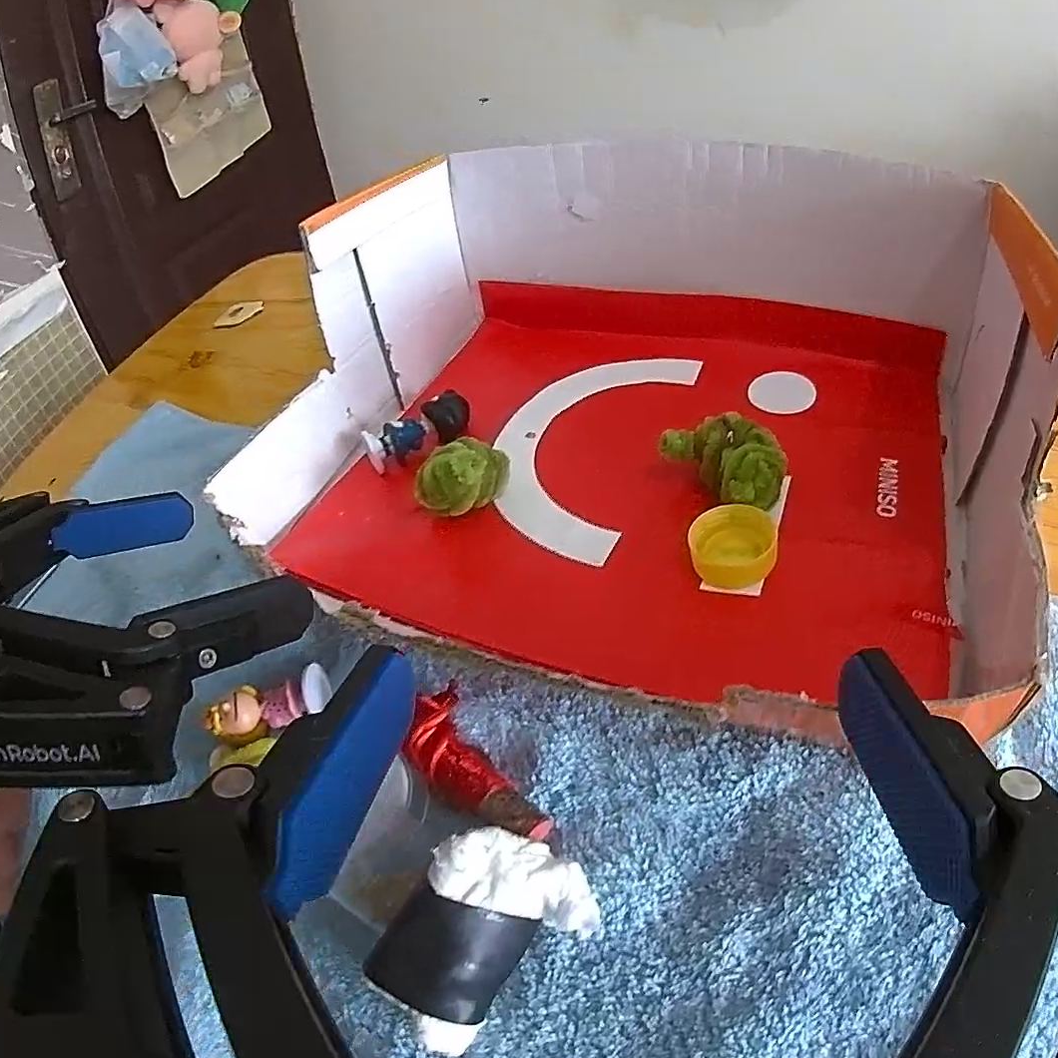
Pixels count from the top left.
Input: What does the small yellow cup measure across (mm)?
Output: 30 mm
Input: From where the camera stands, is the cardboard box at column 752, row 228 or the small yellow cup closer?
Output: the small yellow cup
